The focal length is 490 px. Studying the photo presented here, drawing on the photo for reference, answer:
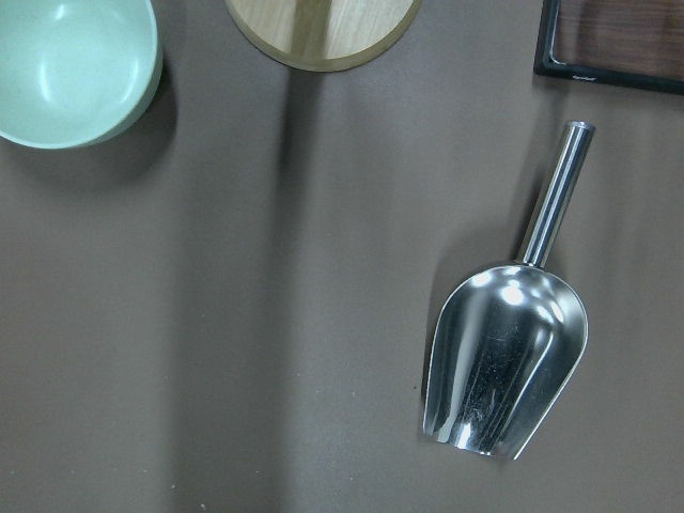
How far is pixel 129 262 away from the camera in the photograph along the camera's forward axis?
0.368 metres

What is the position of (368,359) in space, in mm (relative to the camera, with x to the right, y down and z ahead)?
(19, 78, 369)

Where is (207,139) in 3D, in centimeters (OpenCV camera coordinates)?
(-10.0, -8.5, 36.4)

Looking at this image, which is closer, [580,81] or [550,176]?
[550,176]

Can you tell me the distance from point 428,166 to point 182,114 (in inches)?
7.27

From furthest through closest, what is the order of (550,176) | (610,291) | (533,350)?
(610,291) > (533,350) > (550,176)

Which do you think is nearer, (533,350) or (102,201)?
(533,350)

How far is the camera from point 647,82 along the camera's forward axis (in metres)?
0.350

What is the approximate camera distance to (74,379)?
37.1cm

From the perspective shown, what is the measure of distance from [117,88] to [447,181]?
0.249 meters

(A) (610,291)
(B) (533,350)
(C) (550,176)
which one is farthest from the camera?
(A) (610,291)

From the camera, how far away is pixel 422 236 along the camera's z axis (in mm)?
365

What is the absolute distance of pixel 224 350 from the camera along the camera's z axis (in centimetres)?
36.9

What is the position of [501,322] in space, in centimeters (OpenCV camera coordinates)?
(11.0, 4.7, 34.3)

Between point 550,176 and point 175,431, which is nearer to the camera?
point 550,176

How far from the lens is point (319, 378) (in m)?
0.370

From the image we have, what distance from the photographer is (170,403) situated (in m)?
0.371

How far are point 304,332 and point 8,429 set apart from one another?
23.7cm

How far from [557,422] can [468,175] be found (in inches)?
7.70

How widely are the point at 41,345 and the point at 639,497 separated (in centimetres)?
46.4

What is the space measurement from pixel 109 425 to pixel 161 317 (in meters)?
0.092

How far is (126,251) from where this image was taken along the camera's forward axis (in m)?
0.368

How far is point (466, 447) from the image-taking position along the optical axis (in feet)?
1.177
